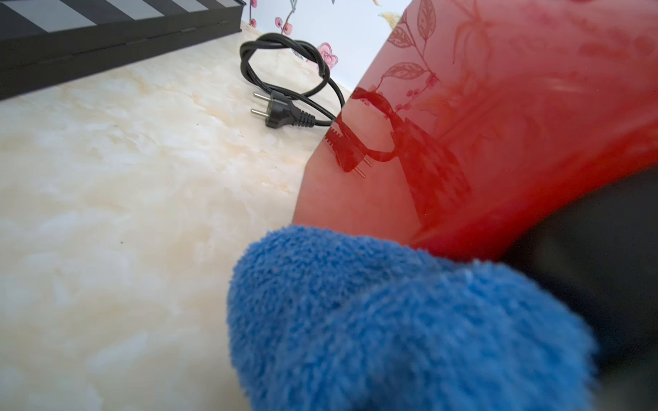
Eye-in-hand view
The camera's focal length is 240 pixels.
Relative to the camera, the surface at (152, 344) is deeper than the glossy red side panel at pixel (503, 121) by 5.7 cm.
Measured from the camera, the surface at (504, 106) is 7.3 cm away.
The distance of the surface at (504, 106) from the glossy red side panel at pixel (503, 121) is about 0.5 cm.
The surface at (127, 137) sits 18.9 cm from the camera.
